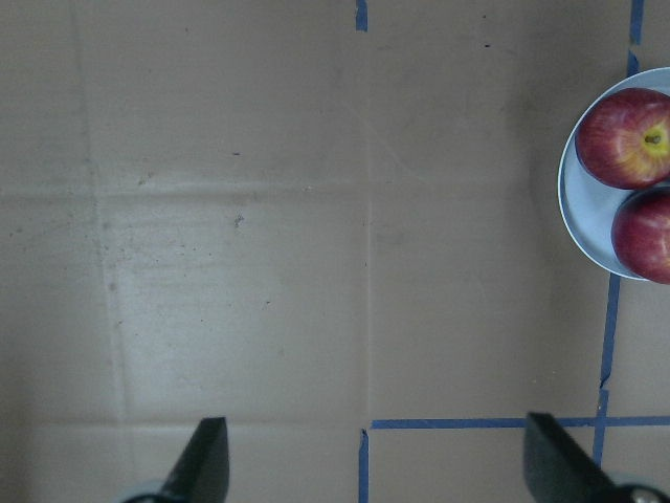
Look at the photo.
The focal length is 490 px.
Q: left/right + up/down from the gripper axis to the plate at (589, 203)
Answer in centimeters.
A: Right 21.3 centimeters; up 7.3 centimeters.
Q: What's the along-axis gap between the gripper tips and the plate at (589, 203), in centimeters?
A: 28.8 centimeters.
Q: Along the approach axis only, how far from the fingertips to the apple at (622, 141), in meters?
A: 0.222 meters.
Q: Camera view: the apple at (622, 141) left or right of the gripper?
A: Right.
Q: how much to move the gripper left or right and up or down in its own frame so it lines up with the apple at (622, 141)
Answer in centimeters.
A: Right 20.2 centimeters; up 12.0 centimeters.
